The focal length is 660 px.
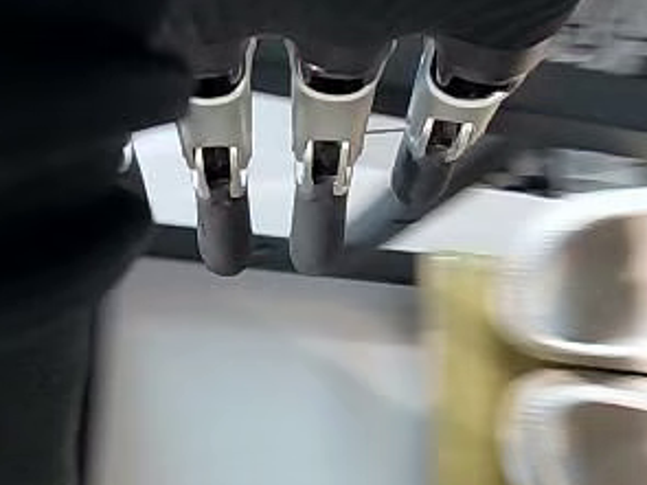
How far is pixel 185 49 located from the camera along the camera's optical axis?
0.219ft

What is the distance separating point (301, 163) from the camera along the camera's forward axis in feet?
0.524

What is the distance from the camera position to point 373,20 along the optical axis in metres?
0.079

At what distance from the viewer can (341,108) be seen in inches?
5.44

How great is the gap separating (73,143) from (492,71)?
7.4cm

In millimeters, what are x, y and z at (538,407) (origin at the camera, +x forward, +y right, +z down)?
(357, 114, 88)

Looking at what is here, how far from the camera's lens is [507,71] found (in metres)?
0.106

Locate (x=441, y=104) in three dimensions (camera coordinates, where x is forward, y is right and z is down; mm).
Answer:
(135, 23, -27)

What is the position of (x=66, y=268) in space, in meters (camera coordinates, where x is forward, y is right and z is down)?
(0.055, -0.022, 0.002)

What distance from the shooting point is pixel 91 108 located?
0.051 meters

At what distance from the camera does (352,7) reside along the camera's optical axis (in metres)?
0.075

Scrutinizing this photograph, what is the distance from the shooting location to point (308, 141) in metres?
0.149

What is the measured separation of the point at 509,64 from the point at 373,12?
33mm

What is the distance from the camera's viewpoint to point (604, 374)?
1.171ft
